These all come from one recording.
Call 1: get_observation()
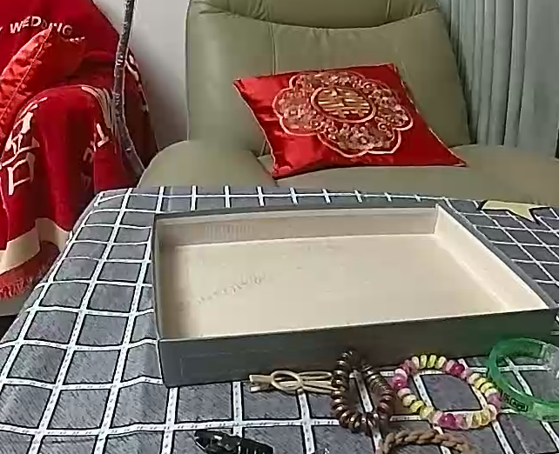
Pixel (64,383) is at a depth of thirty-two centimetres.
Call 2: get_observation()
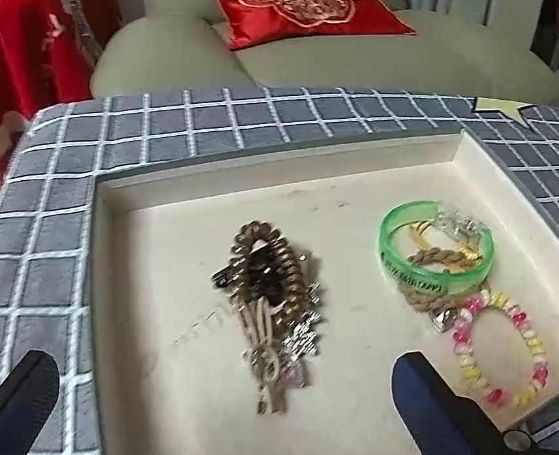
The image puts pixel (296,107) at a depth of thirty-seven centimetres.
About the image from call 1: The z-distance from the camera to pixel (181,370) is thirty-one centimetres.
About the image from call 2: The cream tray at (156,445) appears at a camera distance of sixteen centimetres.
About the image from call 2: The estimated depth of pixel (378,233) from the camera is twenty-six centimetres.
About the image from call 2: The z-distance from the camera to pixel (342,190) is twenty-nine centimetres.
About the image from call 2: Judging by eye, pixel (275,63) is sixty-eight centimetres from the camera.
